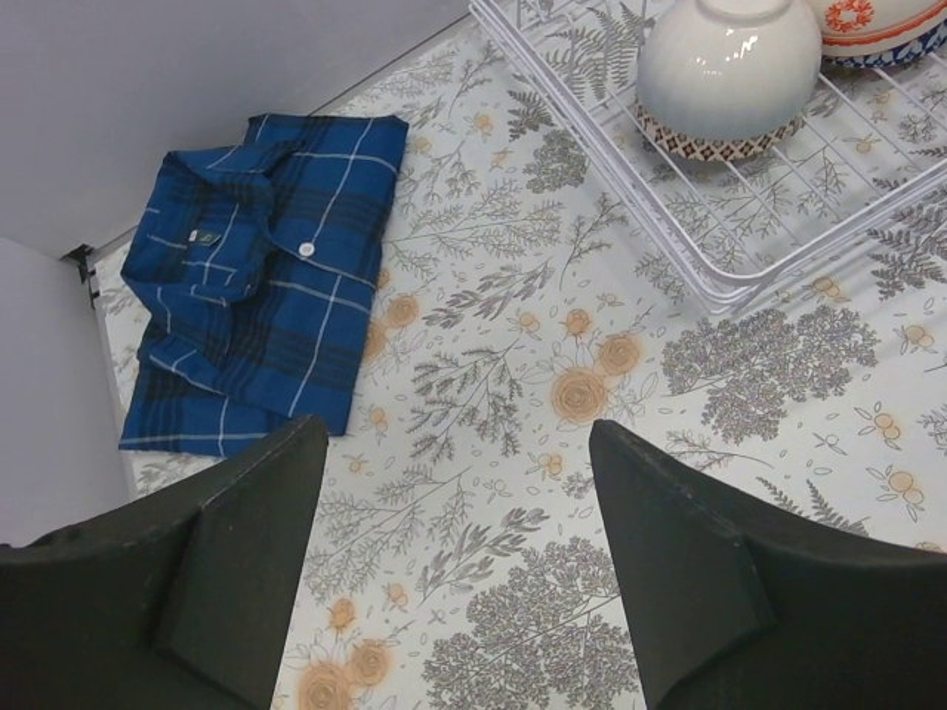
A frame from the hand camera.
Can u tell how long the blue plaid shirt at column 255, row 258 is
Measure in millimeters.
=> 326 millimeters end to end.
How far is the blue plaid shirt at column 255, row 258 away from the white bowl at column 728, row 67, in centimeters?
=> Looks like 37.9 centimeters.
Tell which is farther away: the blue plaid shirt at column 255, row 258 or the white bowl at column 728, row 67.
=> The blue plaid shirt is the farther one.
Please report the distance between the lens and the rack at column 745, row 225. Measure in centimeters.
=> 41.4 centimeters, roughly.
